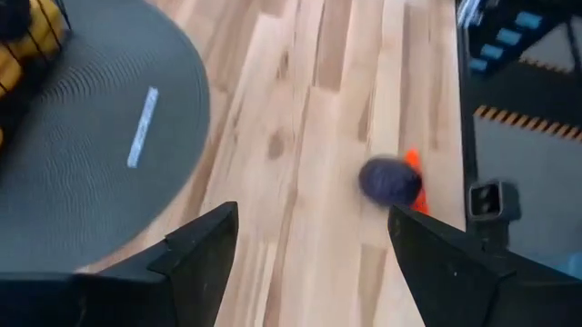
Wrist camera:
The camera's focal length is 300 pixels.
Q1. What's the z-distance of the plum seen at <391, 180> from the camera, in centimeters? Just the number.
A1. 30

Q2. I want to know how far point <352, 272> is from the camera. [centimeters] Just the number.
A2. 32

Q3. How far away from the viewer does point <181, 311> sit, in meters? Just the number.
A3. 0.06

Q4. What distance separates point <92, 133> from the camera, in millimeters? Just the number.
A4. 313

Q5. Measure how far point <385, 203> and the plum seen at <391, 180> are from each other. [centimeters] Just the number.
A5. 3

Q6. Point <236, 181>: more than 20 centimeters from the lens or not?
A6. yes

